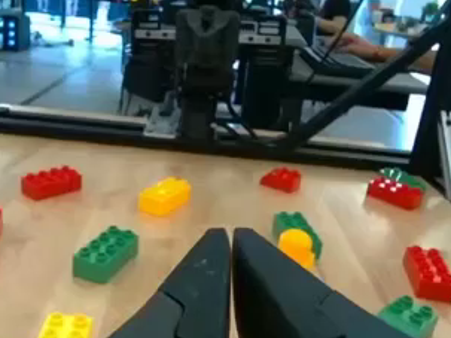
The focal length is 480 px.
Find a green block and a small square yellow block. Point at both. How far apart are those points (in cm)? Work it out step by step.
Green block: at (103, 256), depth ≈ 42.0 cm
Small square yellow block: at (67, 328), depth ≈ 32.6 cm
Difference in the image plane ≈ 3.4 cm
Depth difference = 42.0 − 32.6 = 9.4 cm
Distance = √(difference in the image plane² + depth difference²) = √(3.4² + 9.4²) = 10.0 cm
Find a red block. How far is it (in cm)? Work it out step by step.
Position in the image: (427, 271)
Edge pixels: (411, 282), (449, 268)
Size in pixels = √((449 − 411)² + (282 − 268)²) = 40 px
Actual size ≈ 3.9 cm
Distance = focal length × actual size ÷ size in pixels = 480 × 3.9 ÷ 40 = 46.8 cm
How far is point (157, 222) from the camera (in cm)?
52.9
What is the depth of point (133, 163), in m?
0.701
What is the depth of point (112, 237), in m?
0.448
